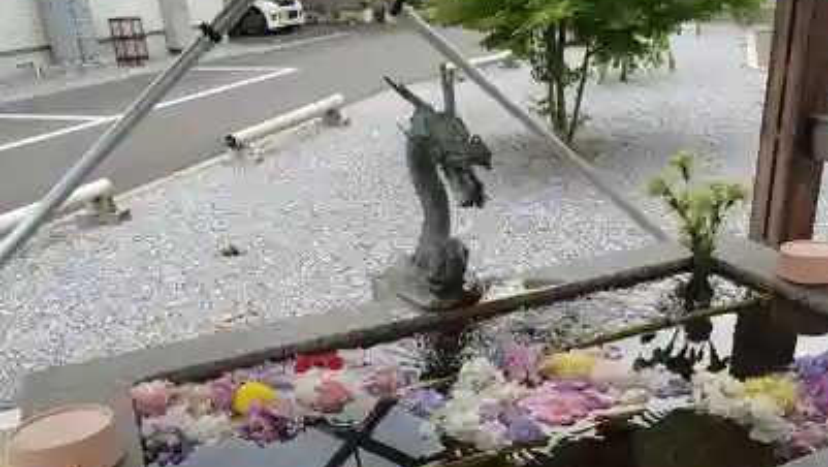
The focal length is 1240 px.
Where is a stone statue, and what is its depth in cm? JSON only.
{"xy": [436, 234], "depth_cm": 245.1}
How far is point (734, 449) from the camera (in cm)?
223.5
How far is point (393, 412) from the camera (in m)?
2.311
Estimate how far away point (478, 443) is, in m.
2.237
